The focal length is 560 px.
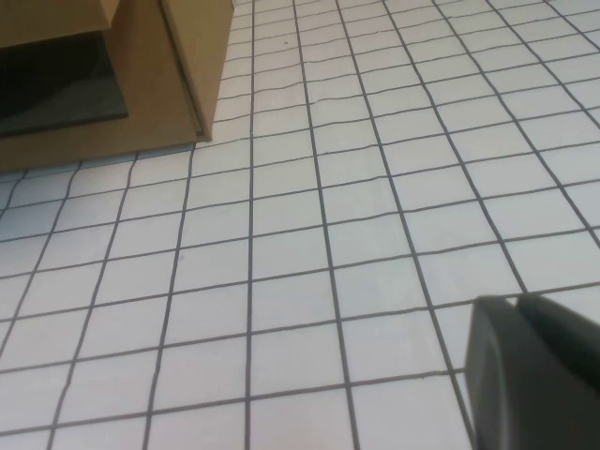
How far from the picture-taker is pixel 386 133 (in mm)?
434

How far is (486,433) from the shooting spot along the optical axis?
0.346 ft

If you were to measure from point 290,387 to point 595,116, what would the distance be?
0.30 metres

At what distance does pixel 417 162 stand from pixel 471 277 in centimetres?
11.5

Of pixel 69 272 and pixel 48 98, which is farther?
pixel 48 98

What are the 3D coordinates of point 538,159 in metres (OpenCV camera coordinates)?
(0.163, -0.048, 0.378)

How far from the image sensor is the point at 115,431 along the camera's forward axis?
0.893 ft

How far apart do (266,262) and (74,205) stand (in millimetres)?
173

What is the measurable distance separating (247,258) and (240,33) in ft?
1.23

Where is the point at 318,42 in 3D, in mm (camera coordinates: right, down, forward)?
(27, -194, 585)

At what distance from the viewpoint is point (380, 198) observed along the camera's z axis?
37.5cm

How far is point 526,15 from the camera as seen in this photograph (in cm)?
55.1

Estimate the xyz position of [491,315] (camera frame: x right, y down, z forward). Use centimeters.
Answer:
(3.6, 1.5, 10.4)

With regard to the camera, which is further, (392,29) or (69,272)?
(392,29)

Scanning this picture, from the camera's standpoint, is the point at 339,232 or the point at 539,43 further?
the point at 539,43

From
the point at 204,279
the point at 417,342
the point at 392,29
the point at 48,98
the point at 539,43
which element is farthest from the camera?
the point at 392,29

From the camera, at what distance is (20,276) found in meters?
0.37

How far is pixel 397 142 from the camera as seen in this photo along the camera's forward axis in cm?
42.1

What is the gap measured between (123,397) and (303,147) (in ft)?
0.76

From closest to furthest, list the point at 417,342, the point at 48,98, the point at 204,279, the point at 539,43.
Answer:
the point at 417,342 < the point at 204,279 < the point at 48,98 < the point at 539,43

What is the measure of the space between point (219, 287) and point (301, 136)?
0.17 meters

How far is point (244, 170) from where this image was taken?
0.43 m

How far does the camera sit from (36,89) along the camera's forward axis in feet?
1.40
